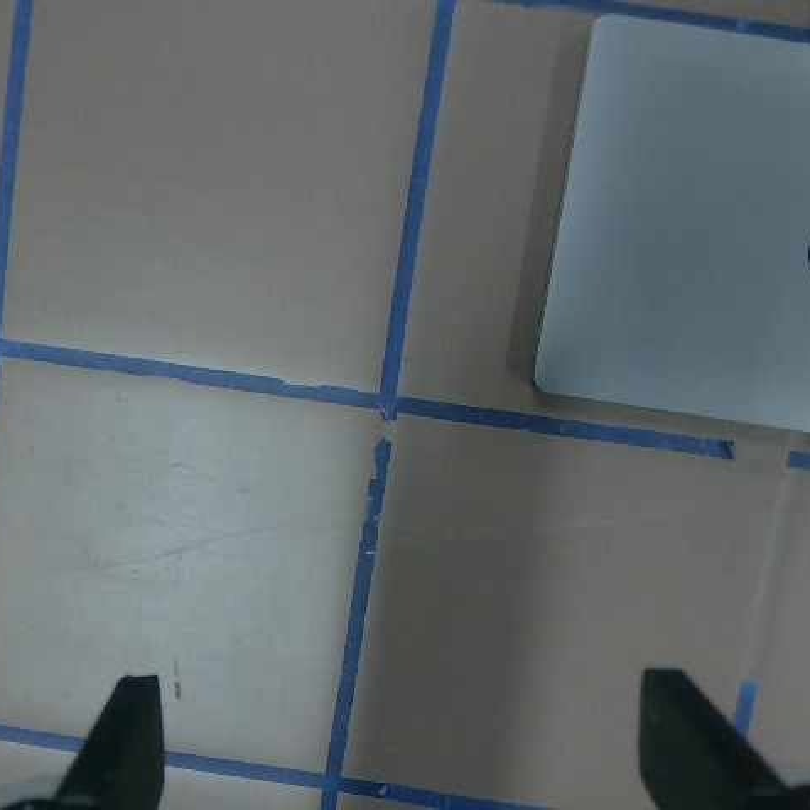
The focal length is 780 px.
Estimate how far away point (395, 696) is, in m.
0.474
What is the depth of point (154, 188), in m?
0.449
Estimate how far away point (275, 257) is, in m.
0.450
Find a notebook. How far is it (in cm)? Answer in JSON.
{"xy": [721, 218], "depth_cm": 43.7}
